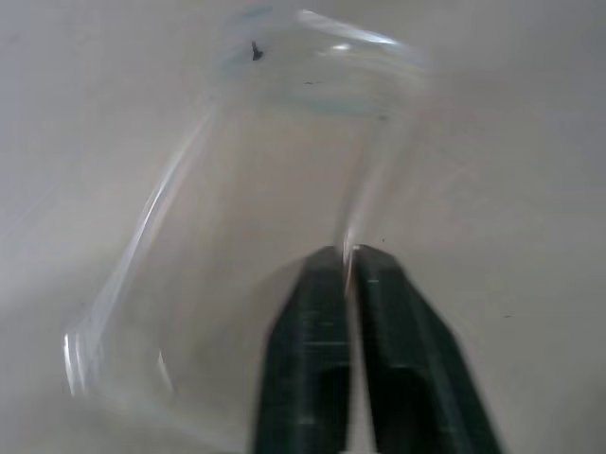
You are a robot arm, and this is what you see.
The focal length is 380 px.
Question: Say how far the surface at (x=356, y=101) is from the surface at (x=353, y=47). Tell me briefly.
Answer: Approximately 0.6 inches.

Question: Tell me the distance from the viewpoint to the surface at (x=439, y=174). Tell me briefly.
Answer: About 4.1 inches from the camera.

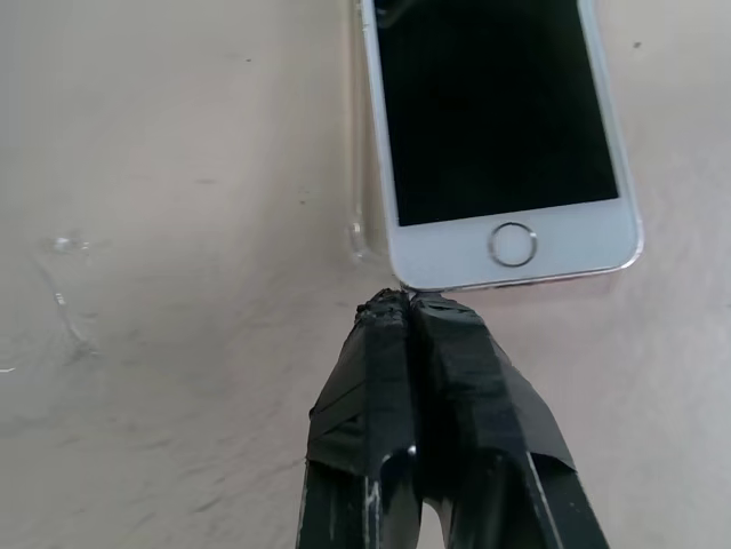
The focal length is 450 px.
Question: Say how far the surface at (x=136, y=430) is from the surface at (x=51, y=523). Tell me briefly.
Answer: Approximately 1.3 inches.

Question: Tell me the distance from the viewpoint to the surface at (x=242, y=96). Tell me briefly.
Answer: About 5.2 inches from the camera.

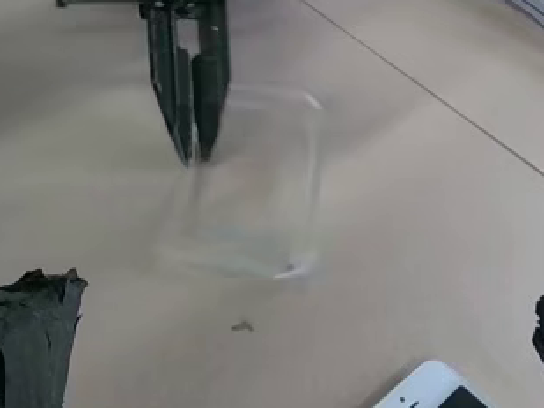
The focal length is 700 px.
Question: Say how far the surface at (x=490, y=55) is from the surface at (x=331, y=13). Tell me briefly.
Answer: Approximately 4.3 inches.

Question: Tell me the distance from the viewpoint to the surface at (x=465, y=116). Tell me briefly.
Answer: About 16.4 inches from the camera.

